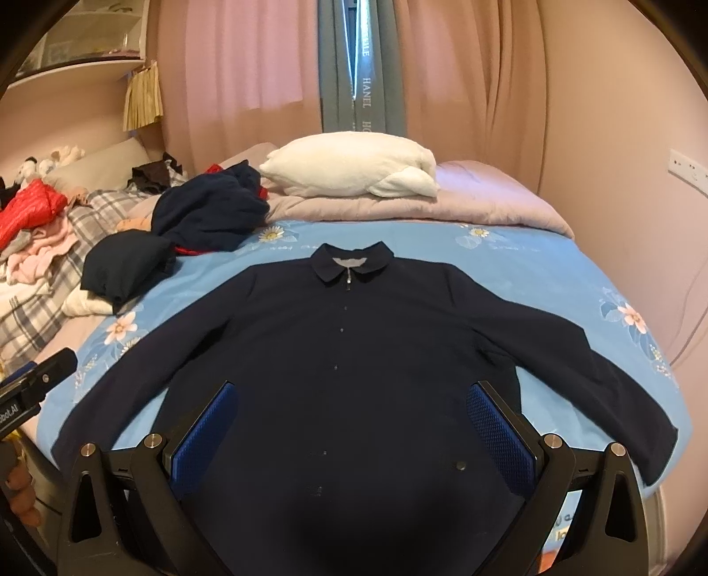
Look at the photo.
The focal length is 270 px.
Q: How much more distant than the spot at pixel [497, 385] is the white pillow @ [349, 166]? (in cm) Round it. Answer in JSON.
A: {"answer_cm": 39}
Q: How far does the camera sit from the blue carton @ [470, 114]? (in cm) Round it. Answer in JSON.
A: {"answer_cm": null}
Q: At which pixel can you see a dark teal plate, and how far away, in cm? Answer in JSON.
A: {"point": null, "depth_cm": null}
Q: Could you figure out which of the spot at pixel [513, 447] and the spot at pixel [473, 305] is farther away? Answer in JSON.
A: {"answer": "spot at pixel [473, 305]"}
